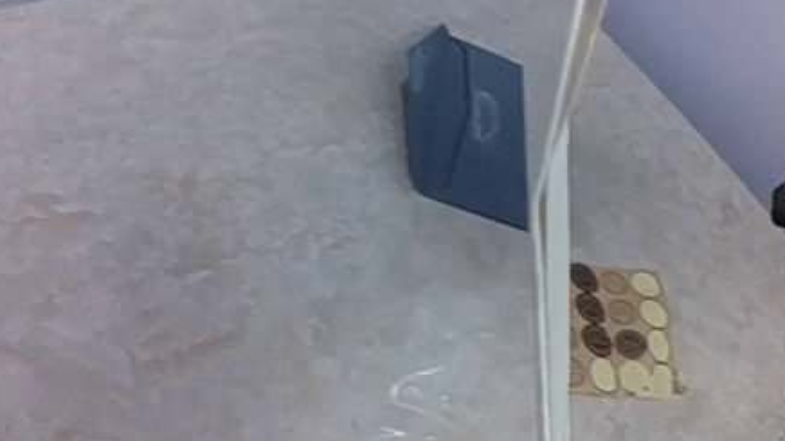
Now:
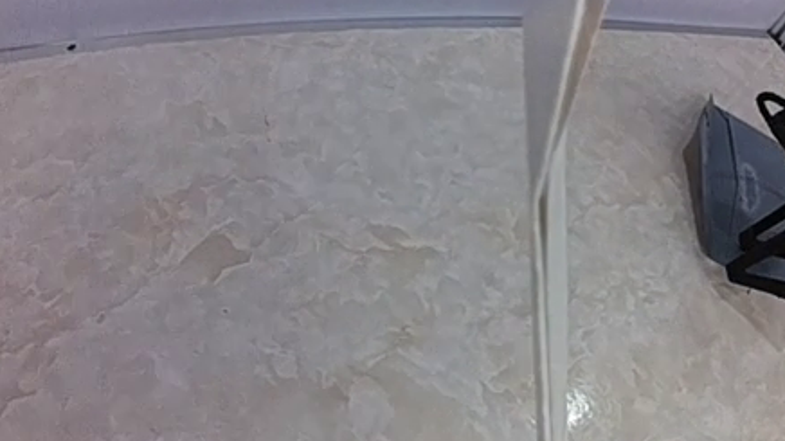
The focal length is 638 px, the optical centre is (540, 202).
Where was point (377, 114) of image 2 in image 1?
[52, 81]
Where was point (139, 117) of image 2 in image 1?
out of view
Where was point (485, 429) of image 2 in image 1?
[130, 401]
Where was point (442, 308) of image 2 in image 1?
[91, 274]
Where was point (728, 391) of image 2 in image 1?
[439, 343]
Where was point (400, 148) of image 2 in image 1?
[70, 112]
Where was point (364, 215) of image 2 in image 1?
[23, 184]
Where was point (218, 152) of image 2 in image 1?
out of view
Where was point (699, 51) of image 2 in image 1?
out of view
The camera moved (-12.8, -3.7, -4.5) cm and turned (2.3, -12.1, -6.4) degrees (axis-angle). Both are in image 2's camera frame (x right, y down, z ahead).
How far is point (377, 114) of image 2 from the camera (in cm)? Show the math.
Same point in image 1: (52, 81)
Lens distortion: too large to triangulate
Estimated depth ≈ 46.0 cm
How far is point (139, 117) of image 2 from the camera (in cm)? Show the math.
Same point in image 1: out of view, so can't triangulate
Estimated depth ≈ 36.9 cm
